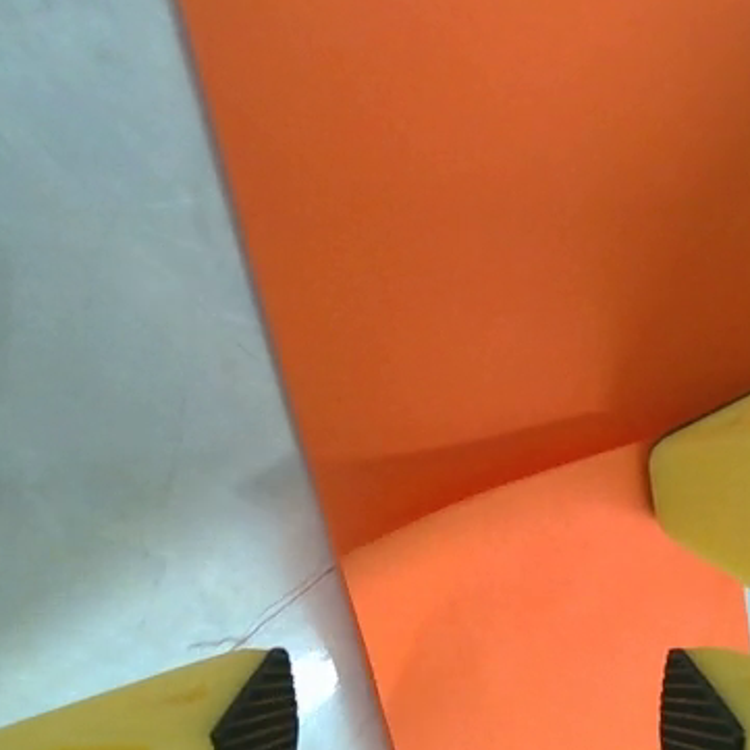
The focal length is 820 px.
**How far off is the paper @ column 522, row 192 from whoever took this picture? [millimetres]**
141 mm.

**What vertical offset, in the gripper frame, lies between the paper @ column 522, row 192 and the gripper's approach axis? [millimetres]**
Target offset 40 mm up.

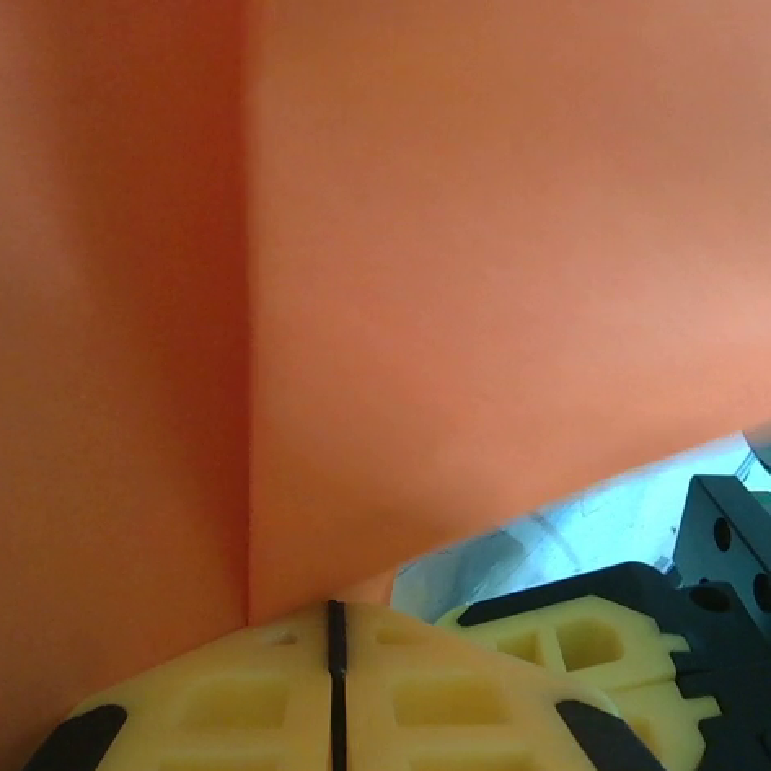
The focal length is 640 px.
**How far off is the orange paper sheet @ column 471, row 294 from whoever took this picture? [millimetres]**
85 mm.

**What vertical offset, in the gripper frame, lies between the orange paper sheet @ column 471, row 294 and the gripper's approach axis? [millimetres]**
Target offset 47 mm up.

